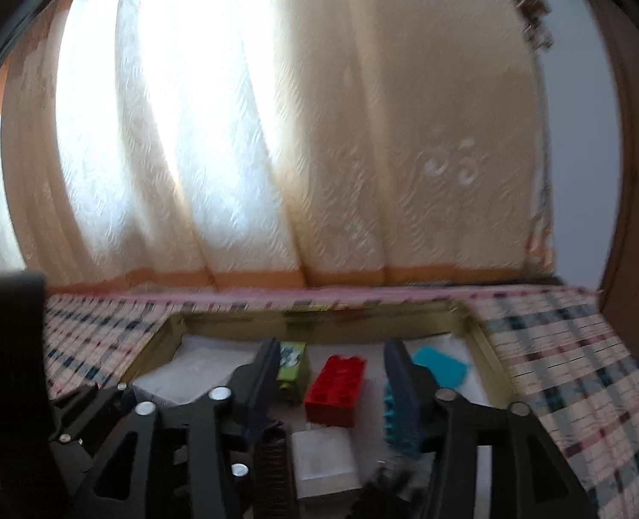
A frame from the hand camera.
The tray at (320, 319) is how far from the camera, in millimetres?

225

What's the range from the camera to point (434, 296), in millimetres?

292

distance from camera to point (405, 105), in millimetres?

223

